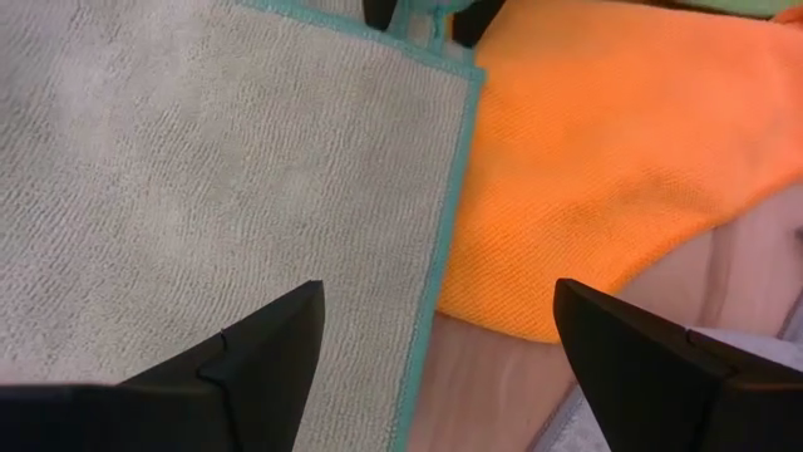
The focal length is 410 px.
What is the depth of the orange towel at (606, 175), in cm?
17.7
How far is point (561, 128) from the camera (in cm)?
17.2
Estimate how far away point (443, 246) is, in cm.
16.3
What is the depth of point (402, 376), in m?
0.155
